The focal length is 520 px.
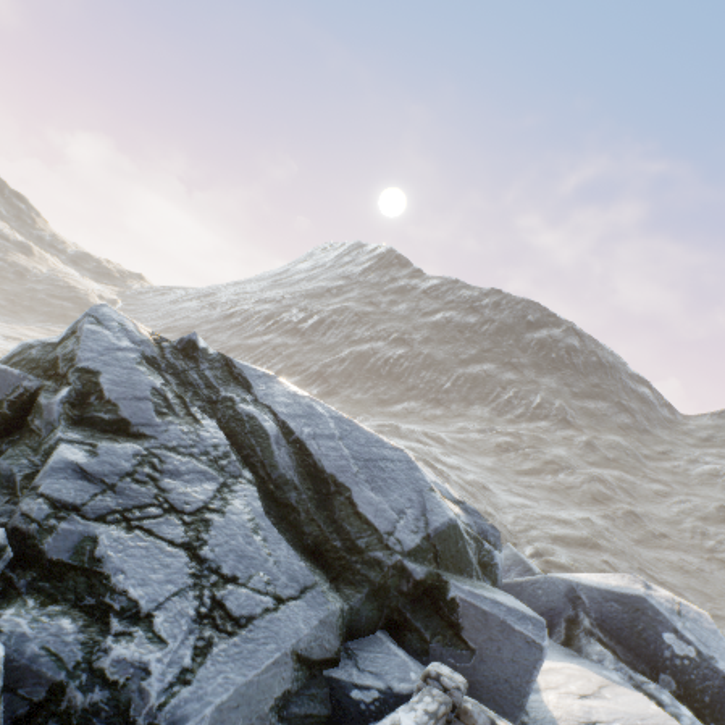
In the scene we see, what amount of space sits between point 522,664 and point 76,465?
10.1 meters

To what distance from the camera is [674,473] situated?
69.4 m

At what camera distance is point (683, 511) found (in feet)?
184

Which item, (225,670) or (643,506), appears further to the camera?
(643,506)

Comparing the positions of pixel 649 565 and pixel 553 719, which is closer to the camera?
pixel 553 719

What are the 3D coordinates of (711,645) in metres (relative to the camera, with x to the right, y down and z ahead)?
(10.31, 8.49, 15.63)

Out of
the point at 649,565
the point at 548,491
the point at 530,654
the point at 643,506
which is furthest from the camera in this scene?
the point at 643,506

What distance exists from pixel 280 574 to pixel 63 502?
4131 mm

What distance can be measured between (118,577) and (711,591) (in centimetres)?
4636

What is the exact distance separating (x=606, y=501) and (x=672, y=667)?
41.1 m

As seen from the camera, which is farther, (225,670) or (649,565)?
(649,565)

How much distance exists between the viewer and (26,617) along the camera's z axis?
7291 mm

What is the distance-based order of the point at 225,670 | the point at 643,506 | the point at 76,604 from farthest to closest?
the point at 643,506, the point at 76,604, the point at 225,670

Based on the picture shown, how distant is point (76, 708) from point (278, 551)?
162 inches

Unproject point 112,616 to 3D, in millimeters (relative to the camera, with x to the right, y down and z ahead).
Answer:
(-3976, 4039, 7656)

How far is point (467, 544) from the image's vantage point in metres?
14.3

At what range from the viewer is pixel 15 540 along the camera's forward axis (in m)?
8.49

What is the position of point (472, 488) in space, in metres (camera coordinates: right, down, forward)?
(9.02, 10.75, 43.37)

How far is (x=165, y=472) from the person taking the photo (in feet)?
34.2

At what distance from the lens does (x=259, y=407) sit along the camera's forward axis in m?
13.6

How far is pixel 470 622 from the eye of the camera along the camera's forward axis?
435 inches

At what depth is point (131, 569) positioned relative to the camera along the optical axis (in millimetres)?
8105

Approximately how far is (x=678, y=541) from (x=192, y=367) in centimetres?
5135
